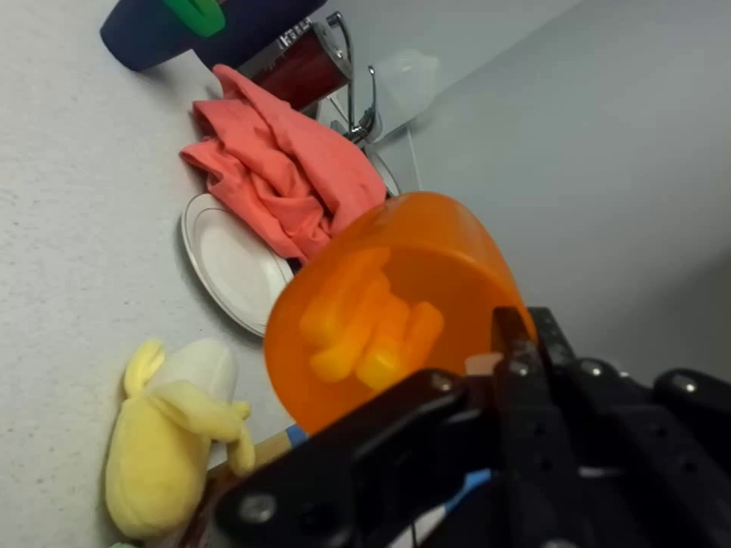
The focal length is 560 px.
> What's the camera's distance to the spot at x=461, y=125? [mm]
I'd estimate 1316 mm.
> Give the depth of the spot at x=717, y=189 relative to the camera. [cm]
82.4 cm or so.
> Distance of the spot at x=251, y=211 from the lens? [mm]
That's 555 mm.
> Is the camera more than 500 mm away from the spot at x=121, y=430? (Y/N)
N
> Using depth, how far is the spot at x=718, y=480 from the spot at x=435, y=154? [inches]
Roughly 50.7 in.
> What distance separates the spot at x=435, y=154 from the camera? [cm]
Approximately 132.3 cm.
